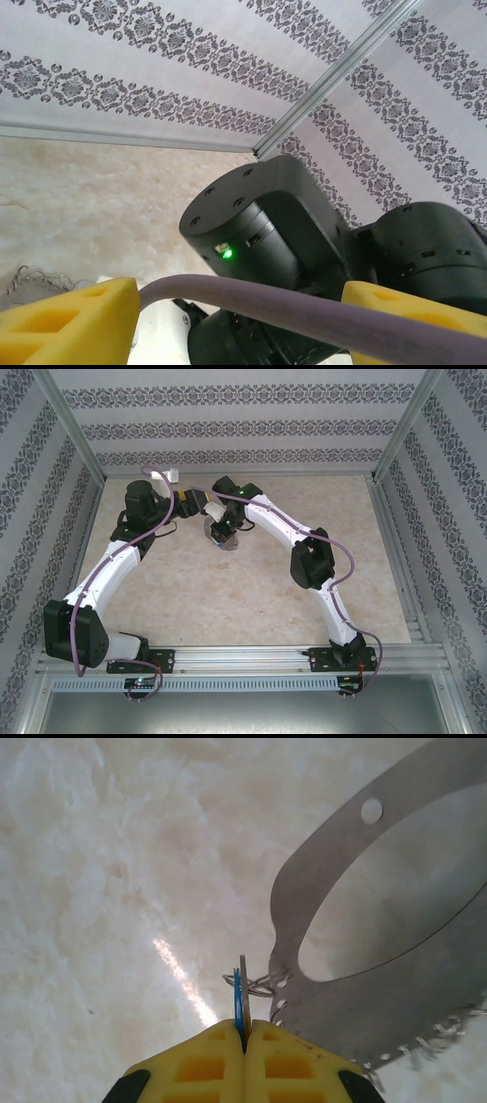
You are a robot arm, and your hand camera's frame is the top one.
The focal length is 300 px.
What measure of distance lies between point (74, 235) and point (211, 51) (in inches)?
15.02

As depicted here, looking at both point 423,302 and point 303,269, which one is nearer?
point 423,302

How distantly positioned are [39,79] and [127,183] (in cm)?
19.5

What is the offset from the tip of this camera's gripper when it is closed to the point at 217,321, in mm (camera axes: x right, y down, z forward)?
(-14, 52, 94)

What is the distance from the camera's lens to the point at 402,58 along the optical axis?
696mm

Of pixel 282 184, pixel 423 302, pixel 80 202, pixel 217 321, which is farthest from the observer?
pixel 80 202

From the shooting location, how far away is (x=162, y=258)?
45.6cm

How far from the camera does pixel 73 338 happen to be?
0.198 feet

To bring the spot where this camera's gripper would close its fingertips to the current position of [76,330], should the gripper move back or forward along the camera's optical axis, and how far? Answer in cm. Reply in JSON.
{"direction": "back", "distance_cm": 3.1}

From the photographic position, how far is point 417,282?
13.9cm

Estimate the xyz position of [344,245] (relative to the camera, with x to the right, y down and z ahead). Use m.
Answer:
(0.055, 0.031, 0.154)

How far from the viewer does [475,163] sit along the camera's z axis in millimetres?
619

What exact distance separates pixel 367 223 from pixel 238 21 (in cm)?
55.9

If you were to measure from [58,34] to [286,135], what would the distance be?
63.5cm

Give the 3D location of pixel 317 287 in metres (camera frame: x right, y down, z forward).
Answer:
(0.039, 0.050, 0.147)

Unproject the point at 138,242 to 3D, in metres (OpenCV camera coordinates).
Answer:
(-0.150, 0.085, 0.446)

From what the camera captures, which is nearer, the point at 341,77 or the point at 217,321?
the point at 217,321

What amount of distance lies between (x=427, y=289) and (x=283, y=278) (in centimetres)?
6.5

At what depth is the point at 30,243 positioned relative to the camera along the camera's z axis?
0.350 m

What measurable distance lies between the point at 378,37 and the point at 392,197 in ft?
1.276

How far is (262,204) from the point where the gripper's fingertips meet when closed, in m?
0.047

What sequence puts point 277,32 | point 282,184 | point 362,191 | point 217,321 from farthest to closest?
point 362,191, point 277,32, point 217,321, point 282,184

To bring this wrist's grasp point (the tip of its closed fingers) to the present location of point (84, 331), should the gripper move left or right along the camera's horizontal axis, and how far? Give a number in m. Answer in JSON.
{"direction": "left", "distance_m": 0.034}

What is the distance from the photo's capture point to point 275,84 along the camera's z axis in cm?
72.6

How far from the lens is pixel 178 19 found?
1.491 feet

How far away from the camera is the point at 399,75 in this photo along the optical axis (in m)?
0.702

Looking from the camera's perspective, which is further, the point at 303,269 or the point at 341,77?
the point at 341,77
